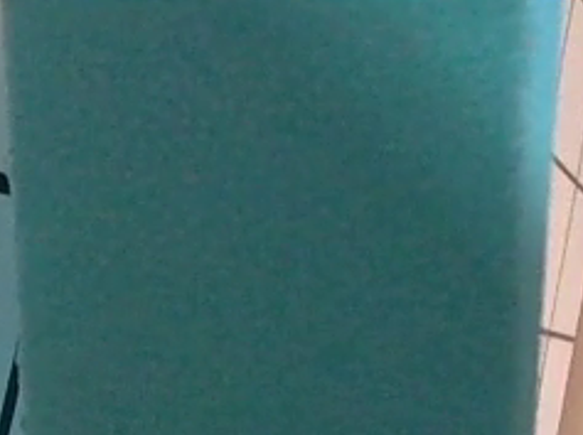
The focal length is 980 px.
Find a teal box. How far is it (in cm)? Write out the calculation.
Position in the image: (281, 175)
Edges: (20, 355), (534, 369)
Size in pixels = √((534 - 20)² + (369 - 355)²) = 514 px
Actual size ≈ 2.9 cm
Depth = focal length · actual size / size in pixels = 980 · 2.9 / 514 = 5.5 cm
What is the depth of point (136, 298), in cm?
5.5
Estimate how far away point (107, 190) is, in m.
0.053
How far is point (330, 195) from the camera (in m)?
0.053
